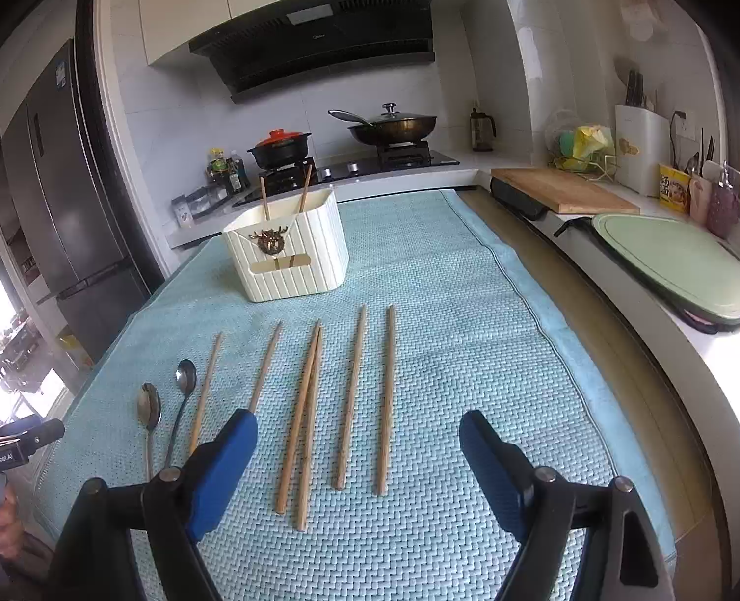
Looking at this photo, would you say pixel (484, 267) is nearer to the camera than pixel (543, 359)? True or false?
Answer:
false
Find which of pixel (191, 348) and pixel (318, 175) lies farther from the camera.
Answer:
pixel (318, 175)
Pixel (281, 246) further away than pixel (400, 530)? True or false?
Answer:
true
What's the distance to pixel (249, 199) from the camera position? Give it in centimetres.
Answer:
approx. 93.9 cm
